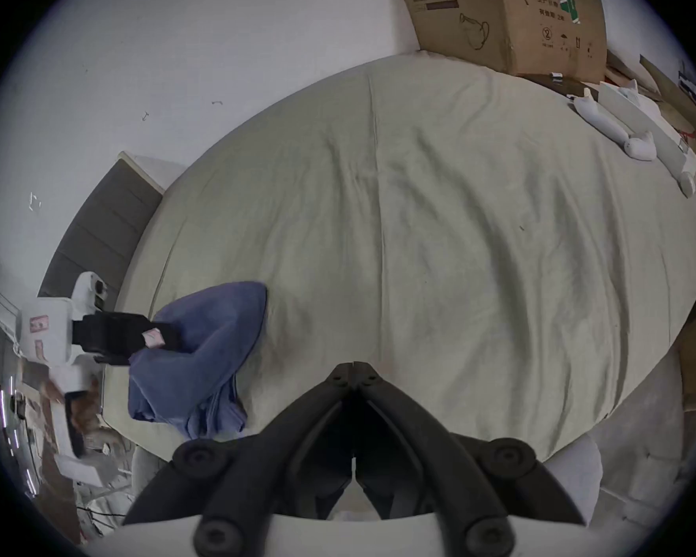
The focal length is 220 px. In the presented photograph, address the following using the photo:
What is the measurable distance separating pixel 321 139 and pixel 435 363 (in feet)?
1.27

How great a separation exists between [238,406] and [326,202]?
246 millimetres

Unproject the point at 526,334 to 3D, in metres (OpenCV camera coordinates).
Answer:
(0.128, 0.041, 0.125)

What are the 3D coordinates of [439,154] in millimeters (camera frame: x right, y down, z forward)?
(111, -150, 231)

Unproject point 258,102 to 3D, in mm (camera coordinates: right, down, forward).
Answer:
(-401, -776, 739)

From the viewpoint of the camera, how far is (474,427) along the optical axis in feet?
0.37

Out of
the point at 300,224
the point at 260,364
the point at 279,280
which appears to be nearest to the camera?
the point at 260,364

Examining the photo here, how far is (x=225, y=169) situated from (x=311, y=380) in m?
0.59

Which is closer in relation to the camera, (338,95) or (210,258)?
(210,258)

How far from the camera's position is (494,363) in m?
0.13

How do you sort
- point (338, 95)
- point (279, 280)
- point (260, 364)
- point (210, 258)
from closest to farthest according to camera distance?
1. point (260, 364)
2. point (279, 280)
3. point (210, 258)
4. point (338, 95)

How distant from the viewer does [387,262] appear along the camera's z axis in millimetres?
193

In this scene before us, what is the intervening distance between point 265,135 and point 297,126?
0.428 ft

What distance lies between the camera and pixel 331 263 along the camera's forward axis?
21.6cm

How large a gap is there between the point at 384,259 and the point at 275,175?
0.28m

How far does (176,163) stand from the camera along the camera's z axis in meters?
0.85

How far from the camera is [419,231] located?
19.5 centimetres

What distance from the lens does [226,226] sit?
33.8cm

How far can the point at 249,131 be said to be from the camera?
0.62 metres

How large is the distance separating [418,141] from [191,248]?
1.428 ft

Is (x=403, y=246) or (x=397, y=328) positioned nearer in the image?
(x=397, y=328)

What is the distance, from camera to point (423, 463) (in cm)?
4.2

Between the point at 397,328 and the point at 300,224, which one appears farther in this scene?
the point at 300,224
